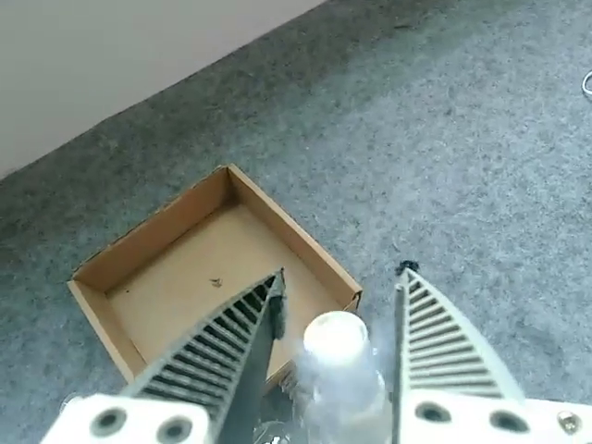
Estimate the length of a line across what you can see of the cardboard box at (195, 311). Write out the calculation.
Actual span ~ 15.4 cm
Edge pixels: (118, 366), (306, 233)
Span in the image = sqrt((306 - 118)**2 + (366 - 233)**2) = 230 px
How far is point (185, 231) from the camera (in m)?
0.362
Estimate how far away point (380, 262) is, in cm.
33.7
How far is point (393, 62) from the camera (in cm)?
44.8
